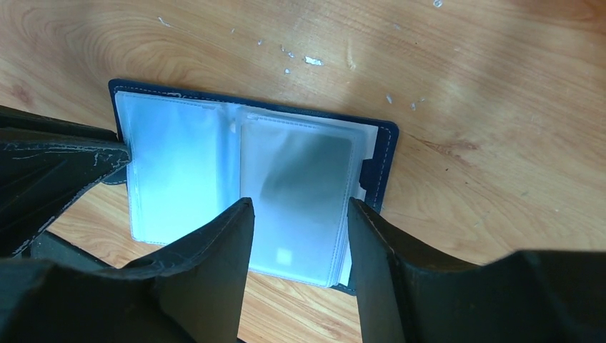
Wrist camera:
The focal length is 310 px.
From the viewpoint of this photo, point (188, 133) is 16.4 centimetres away.
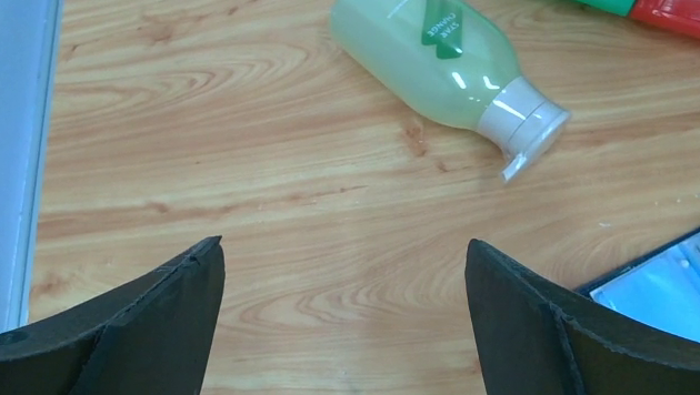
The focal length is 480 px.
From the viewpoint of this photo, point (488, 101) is 31.4 centimetres away.
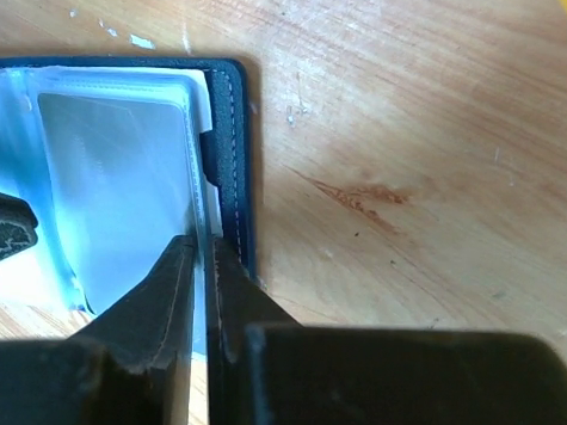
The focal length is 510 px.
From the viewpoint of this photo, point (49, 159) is 15.6 centimetres away.
